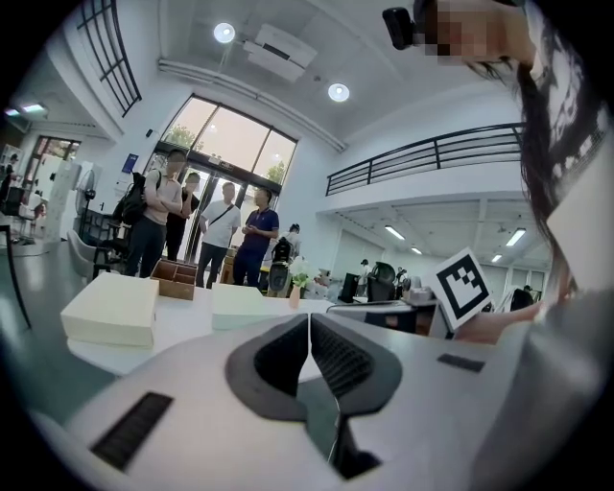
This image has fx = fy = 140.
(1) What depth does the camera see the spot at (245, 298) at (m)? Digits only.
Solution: 0.59
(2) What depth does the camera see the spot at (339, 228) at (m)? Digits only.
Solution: 4.75
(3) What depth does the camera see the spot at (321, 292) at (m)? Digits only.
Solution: 3.52
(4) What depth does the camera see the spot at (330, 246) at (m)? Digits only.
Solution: 4.62
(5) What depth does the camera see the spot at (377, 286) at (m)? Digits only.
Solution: 1.24
